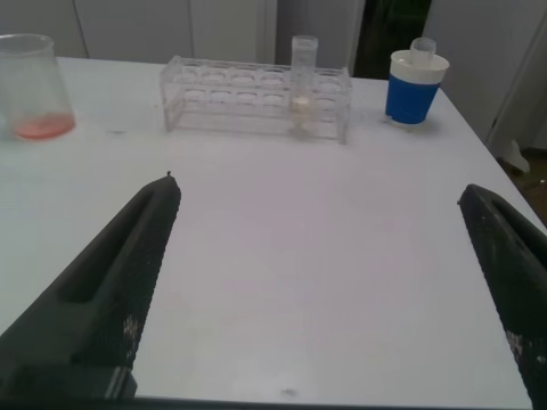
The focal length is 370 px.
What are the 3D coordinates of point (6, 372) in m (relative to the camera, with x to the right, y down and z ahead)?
(-0.044, 0.028, 0.062)

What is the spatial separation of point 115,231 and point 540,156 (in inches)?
87.63

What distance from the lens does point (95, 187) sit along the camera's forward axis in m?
0.397

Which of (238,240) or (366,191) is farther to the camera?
(366,191)

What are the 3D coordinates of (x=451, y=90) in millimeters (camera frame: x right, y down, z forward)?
(756, -484, 1531)

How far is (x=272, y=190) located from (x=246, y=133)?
12.6cm

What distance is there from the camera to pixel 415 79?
0.481 meters

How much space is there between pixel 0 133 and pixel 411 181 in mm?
509

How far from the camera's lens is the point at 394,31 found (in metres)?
2.642

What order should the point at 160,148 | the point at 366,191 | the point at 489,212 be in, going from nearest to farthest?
the point at 489,212
the point at 366,191
the point at 160,148

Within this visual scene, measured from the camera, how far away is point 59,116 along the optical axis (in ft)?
1.527

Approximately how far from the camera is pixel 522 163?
166.8 centimetres

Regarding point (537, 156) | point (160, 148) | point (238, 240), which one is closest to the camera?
point (238, 240)

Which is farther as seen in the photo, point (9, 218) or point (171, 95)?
point (171, 95)

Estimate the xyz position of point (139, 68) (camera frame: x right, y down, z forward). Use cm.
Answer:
(-23.6, -24.0, 66.3)

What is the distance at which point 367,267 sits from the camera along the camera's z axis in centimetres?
32.4

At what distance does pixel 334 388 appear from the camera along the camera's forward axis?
243 millimetres

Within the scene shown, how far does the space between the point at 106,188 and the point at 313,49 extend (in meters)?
0.285

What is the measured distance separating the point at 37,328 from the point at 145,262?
0.031 metres

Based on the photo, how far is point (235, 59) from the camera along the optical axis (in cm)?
121.0

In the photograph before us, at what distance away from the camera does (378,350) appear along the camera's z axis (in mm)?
264

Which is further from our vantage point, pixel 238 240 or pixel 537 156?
pixel 537 156

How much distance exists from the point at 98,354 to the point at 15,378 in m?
0.014
